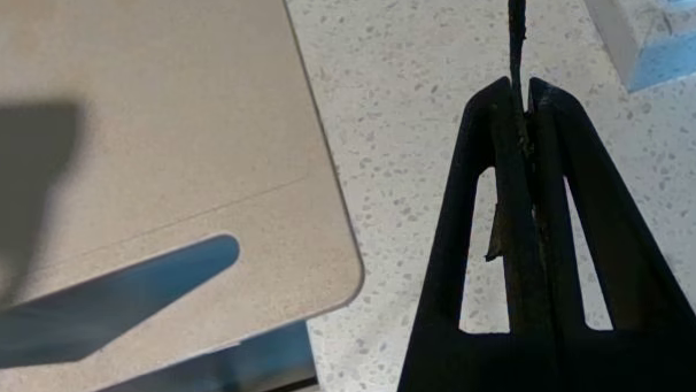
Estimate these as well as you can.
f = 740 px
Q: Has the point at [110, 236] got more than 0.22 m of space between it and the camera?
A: yes
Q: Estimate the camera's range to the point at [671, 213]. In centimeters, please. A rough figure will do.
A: 32 cm, roughly.
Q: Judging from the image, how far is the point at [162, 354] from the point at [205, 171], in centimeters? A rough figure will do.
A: My estimate is 9 cm.
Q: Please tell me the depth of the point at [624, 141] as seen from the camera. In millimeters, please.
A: 338 mm or so.
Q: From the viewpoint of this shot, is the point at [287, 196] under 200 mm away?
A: no
